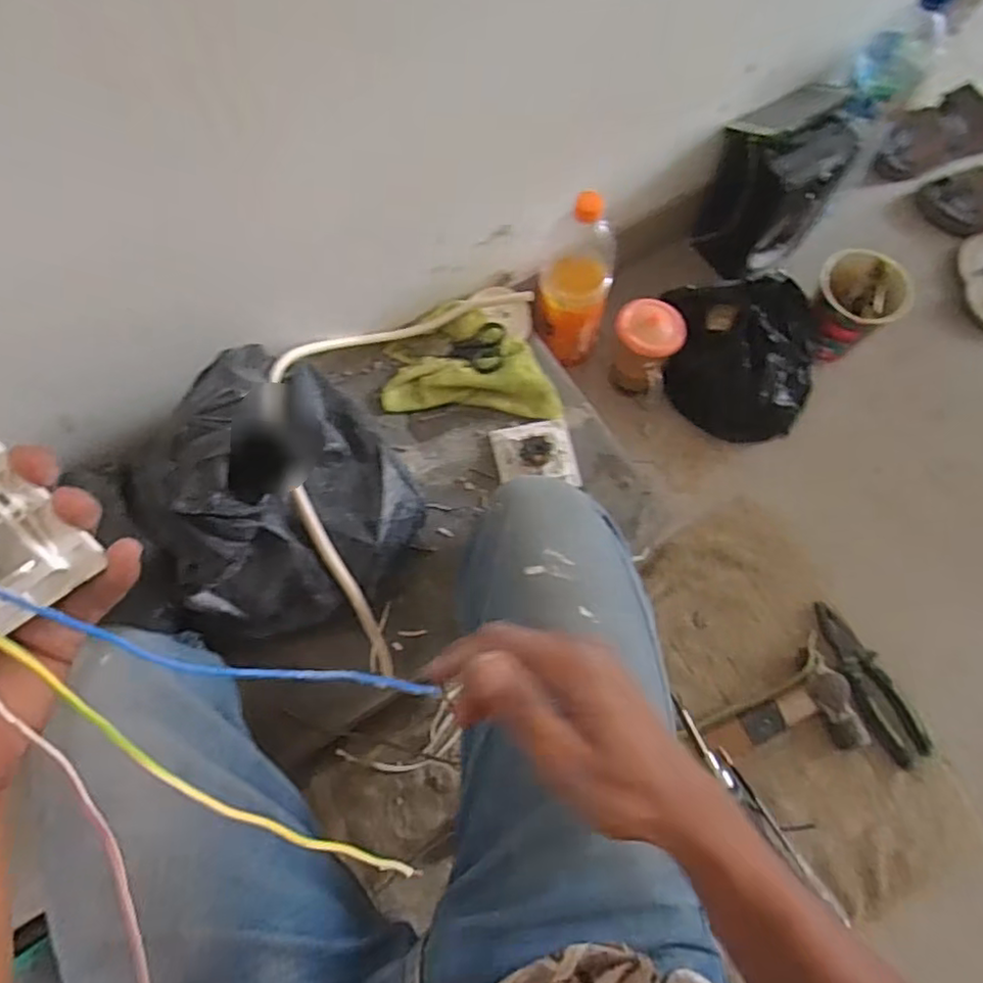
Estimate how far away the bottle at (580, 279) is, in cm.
80.8
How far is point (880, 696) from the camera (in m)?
0.737
